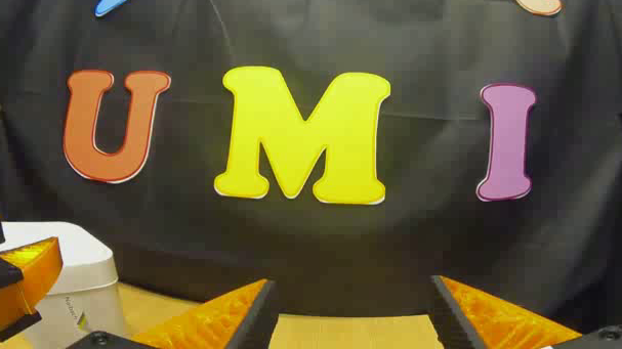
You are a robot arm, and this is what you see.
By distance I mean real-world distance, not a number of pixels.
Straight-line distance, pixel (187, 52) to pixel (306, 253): 59 centimetres.
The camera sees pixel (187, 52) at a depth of 69 centimetres.
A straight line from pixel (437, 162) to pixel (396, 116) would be 14 centimetres long.
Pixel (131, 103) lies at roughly 69 centimetres from the camera.
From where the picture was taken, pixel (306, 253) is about 70 centimetres away.
